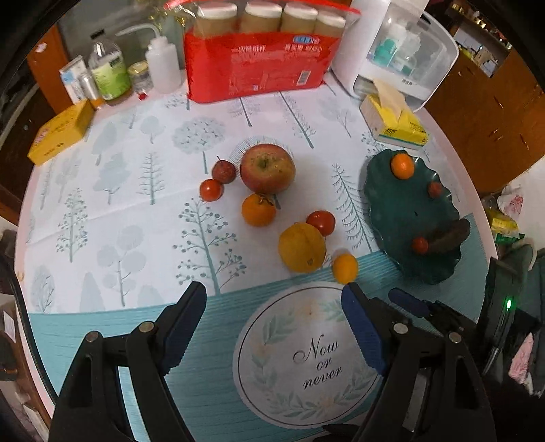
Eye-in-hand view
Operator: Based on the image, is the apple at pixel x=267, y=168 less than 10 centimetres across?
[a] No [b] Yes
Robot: [b] Yes
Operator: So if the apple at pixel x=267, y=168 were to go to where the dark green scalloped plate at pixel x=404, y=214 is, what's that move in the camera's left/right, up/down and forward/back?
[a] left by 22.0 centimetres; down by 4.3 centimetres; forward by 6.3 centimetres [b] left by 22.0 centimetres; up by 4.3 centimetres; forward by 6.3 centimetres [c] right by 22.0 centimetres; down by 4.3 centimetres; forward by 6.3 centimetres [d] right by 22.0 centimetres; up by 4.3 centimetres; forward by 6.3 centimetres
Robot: [c] right by 22.0 centimetres; down by 4.3 centimetres; forward by 6.3 centimetres
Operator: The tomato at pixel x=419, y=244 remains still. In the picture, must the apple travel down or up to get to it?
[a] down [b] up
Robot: [a] down
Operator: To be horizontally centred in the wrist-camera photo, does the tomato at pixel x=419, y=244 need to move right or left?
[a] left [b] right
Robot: [a] left
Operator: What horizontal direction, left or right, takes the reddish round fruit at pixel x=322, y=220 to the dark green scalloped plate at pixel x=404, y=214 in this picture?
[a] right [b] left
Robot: [a] right
